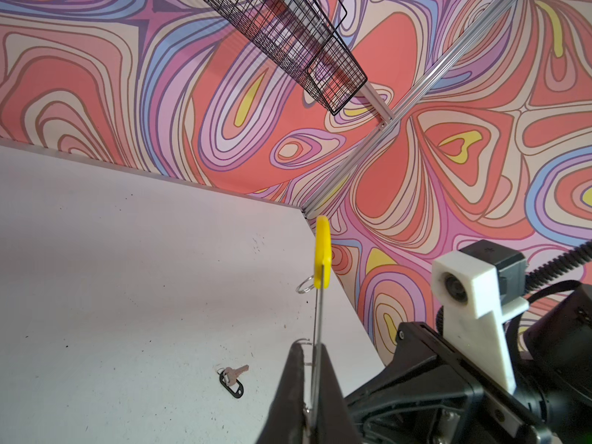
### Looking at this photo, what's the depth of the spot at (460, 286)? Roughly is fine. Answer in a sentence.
In this image, the depth of the spot at (460, 286) is roughly 0.15 m.

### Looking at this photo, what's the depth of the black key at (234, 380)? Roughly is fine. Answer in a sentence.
In this image, the depth of the black key at (234, 380) is roughly 0.43 m.

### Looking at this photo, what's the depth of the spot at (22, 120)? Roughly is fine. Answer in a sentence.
In this image, the depth of the spot at (22, 120) is roughly 0.44 m.

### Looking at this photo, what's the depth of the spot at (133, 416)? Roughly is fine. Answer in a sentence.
In this image, the depth of the spot at (133, 416) is roughly 0.33 m.

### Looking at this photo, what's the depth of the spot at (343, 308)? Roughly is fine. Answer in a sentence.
In this image, the depth of the spot at (343, 308) is roughly 0.76 m.

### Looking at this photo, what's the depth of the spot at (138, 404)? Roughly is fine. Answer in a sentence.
In this image, the depth of the spot at (138, 404) is roughly 0.34 m.

